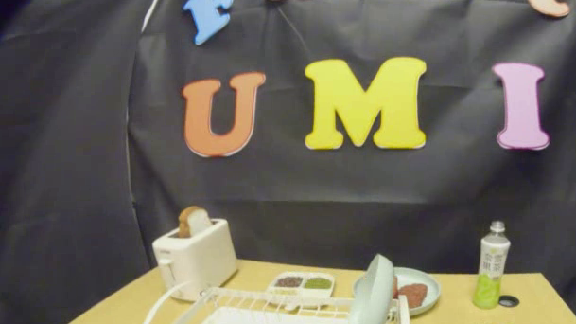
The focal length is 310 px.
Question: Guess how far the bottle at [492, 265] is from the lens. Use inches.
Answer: 18.3

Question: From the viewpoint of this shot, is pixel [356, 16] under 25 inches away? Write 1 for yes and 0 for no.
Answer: 0

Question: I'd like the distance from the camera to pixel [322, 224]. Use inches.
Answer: 34.6

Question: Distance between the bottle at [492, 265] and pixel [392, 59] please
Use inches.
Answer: 27.1

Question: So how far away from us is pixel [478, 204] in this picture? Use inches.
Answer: 28.3

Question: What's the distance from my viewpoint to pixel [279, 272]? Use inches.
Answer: 31.6

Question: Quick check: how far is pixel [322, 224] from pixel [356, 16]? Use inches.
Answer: 29.2

